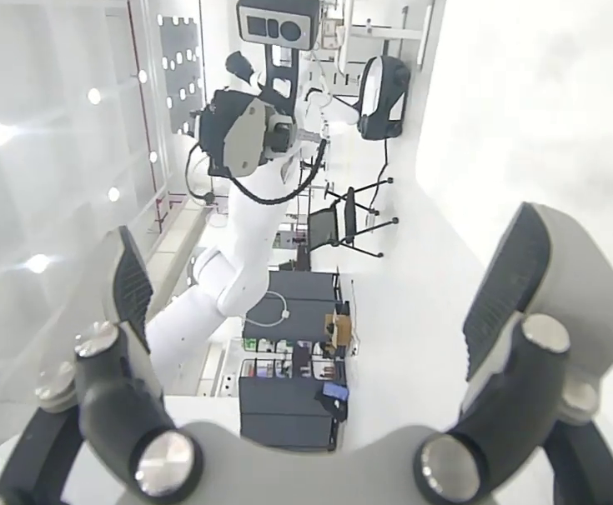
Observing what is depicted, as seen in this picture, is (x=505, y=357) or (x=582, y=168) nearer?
(x=505, y=357)

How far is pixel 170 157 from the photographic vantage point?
7880 mm

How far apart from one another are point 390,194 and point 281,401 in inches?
134.77

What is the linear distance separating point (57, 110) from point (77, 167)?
928 millimetres

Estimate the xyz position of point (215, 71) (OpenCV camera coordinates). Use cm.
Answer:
(-182.7, -367.9, 705.3)

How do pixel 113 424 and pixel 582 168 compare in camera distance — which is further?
pixel 582 168

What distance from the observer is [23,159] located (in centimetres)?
512.3

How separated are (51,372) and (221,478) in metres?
0.05

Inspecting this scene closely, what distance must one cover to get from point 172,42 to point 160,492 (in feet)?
27.66

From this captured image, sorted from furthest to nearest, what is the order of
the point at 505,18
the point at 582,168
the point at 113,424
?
the point at 505,18, the point at 582,168, the point at 113,424

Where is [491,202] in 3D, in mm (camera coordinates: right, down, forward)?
(222, -62, 436)

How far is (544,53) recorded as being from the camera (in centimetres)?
33.7

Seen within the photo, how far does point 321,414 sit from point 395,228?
125.75 inches

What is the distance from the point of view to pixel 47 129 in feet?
17.70

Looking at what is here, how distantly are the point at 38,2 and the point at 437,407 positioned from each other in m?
6.94

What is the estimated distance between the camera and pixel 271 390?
548.0 centimetres

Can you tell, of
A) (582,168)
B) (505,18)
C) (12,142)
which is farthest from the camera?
(12,142)

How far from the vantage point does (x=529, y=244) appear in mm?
83

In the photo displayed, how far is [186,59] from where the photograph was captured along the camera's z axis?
6968 mm

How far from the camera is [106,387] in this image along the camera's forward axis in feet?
0.25

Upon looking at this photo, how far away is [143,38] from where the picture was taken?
686.3 centimetres

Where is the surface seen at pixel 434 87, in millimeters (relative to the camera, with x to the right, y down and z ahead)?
(227, -296, 620)

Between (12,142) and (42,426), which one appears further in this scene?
(12,142)
